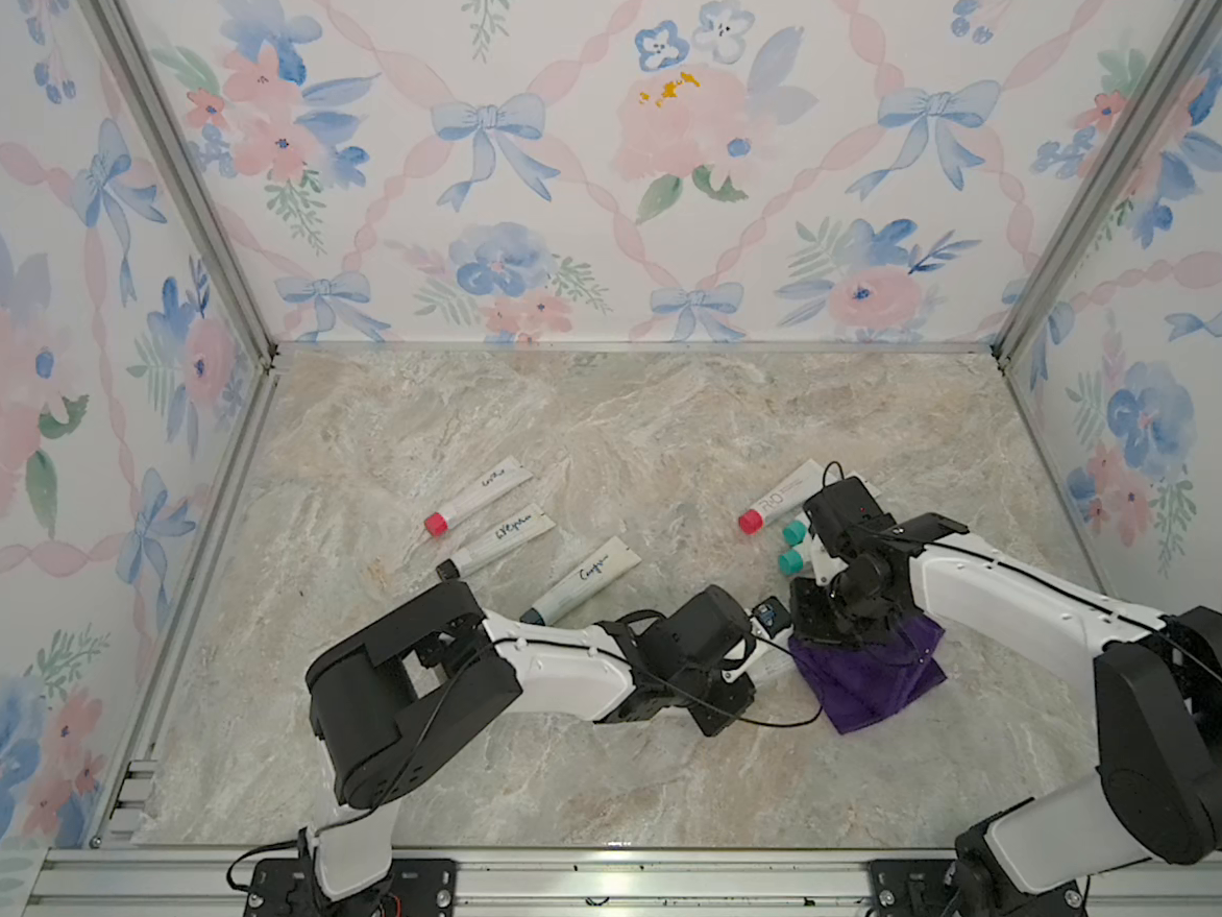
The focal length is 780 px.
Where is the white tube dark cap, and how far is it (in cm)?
(519, 529), 101.3 cm
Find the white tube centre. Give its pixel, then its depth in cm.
(614, 560), 98.9 cm
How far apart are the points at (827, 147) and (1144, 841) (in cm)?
81.4
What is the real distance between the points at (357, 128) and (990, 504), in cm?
96.7
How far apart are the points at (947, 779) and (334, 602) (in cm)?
72.8
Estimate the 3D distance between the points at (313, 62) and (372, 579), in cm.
62.9
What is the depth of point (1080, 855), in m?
0.562
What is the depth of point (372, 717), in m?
0.487
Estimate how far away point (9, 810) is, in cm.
73.7
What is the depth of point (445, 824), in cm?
80.6
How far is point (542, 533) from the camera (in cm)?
101.7
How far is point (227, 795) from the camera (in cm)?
82.2
